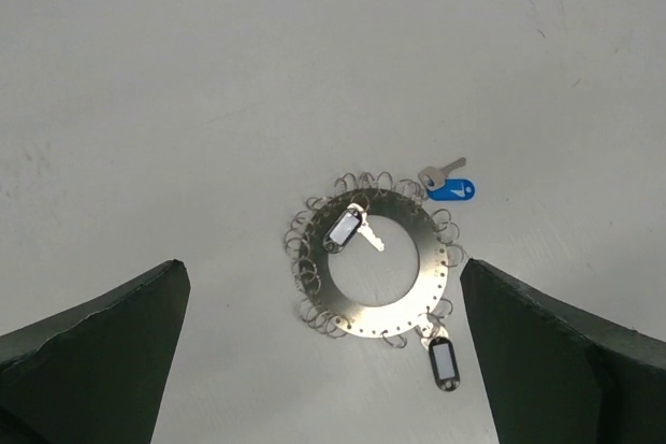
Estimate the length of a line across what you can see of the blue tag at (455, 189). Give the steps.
Actual size ≈ 3.8 cm
Endpoints: (436, 189), (475, 189)
Size in the image = 475 - 436 = 39 px
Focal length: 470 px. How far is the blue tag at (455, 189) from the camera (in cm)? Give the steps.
Depth = focal length · actual size / size in the image = 470 · 3.8 / 39 = 45.8 cm
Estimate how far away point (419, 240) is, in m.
0.432
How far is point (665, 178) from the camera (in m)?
0.463
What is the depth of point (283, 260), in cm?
41.9
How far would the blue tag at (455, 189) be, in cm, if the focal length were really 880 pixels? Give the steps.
Depth = focal length · actual size / size in the image = 880 · 3.8 / 39 = 85.7 cm
